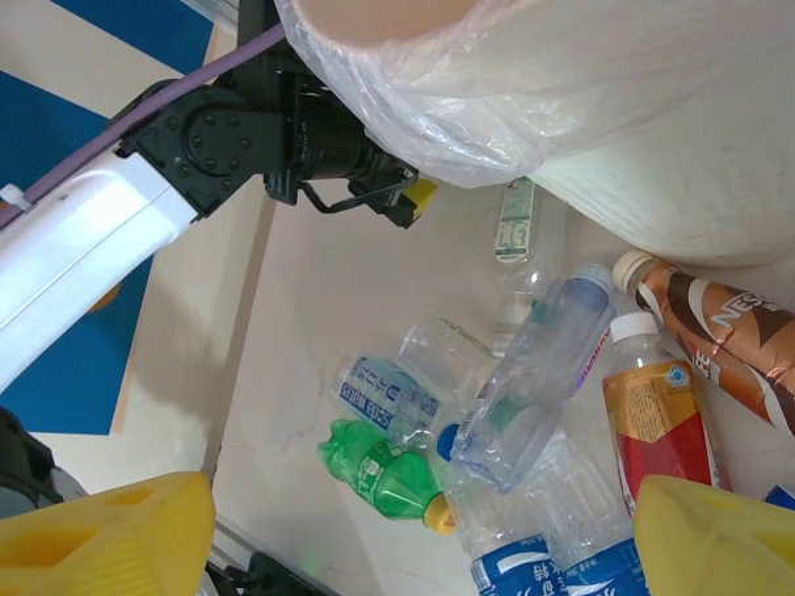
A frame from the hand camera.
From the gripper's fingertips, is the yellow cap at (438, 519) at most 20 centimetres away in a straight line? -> no
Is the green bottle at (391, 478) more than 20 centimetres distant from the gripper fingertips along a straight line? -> yes
